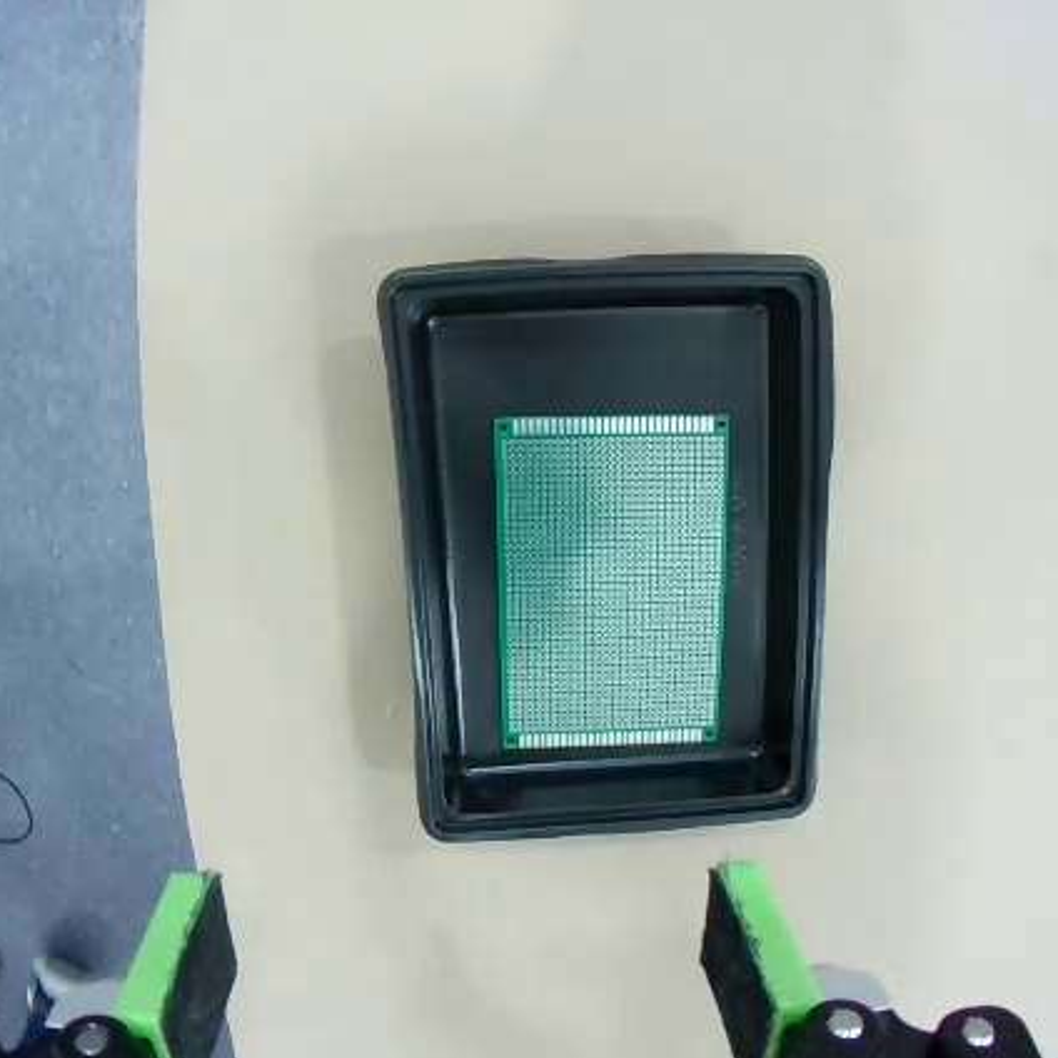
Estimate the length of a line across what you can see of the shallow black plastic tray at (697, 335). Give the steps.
Actual size ≈ 13.5 cm
Opposite edges: (406, 555), (825, 530)
Apparent size = √((825 − 406)² + (555 − 530)²) = 420 px
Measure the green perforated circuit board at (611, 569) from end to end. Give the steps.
Actual size ≈ 11.8 cm
Opposite edges: (611, 417), (611, 744)
Apparent size = 744 − 417 = 327 px
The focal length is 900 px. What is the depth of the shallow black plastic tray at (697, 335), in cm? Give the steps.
Depth = focal length × actual size / apparent size = 900 × 13.5 / 420 = 28.9 cm
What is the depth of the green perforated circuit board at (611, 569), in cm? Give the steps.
Depth = focal length × actual size / apparent size = 900 × 11.8 / 327 = 32.5 cm
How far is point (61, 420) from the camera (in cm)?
115.1
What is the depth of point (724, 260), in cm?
24.9
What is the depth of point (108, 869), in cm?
138.2
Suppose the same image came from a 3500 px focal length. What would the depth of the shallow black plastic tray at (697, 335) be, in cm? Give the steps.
Depth = focal length × actual size / apparent size = 3500 × 13.5 / 420 = 112.5 cm
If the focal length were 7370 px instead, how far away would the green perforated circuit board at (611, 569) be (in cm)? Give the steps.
Depth = focal length × actual size / apparent size = 7370 × 11.8 / 327 = 266.0 cm
